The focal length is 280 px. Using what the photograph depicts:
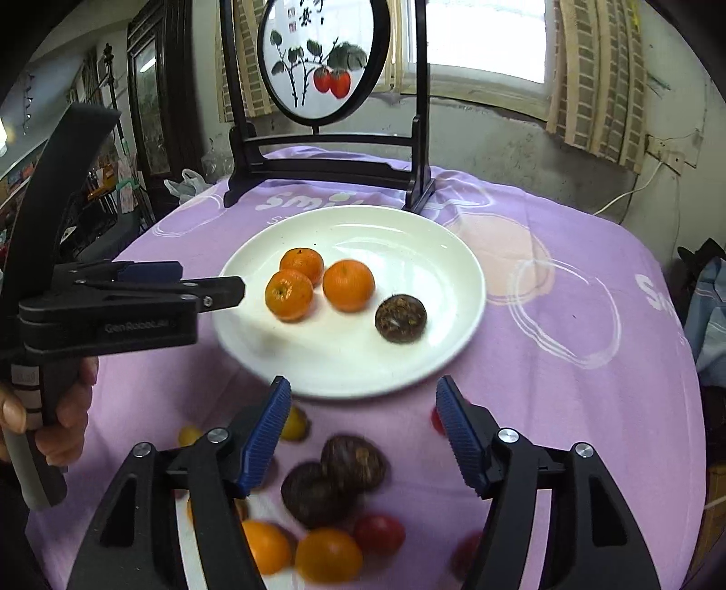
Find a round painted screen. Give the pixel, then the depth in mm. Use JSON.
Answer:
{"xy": [327, 168], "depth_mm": 415}

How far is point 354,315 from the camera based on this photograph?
0.249 m

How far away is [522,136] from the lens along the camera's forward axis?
2.245 ft

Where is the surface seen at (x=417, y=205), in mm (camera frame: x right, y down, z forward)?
(72, -142, 360)

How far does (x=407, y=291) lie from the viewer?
267mm

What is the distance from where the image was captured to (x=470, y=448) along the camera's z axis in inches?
3.02

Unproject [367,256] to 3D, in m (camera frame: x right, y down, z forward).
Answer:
(0.004, -0.059, 0.307)

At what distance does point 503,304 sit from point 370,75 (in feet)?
0.983

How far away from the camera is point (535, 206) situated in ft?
1.209

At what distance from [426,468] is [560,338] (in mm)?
169

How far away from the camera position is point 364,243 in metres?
0.320

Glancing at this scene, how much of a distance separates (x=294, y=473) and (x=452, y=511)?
0.104 meters

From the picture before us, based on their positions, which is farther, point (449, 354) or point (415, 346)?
point (415, 346)

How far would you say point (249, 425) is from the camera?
0.269 feet

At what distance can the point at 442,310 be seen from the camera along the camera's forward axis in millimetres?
244

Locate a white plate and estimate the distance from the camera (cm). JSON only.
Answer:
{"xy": [454, 254], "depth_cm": 27.5}

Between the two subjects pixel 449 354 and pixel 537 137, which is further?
pixel 537 137

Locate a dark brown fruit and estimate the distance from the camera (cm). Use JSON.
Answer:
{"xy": [400, 317], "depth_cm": 21.8}

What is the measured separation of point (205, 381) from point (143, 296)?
0.153 m

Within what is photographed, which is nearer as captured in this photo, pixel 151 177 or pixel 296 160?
pixel 296 160
